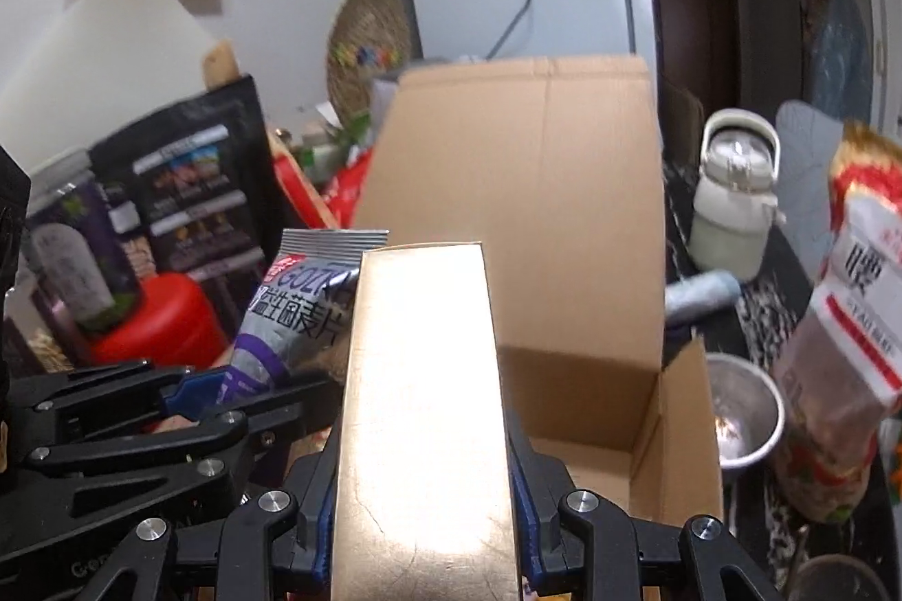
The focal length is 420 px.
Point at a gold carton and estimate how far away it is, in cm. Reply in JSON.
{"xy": [423, 559], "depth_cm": 7.1}
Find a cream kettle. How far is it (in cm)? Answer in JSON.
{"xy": [737, 211], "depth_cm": 34.5}
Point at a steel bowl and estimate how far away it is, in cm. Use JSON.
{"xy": [748, 407], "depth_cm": 23.8}
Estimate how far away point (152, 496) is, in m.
0.07
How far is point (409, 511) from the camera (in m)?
0.08
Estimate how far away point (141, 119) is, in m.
0.26
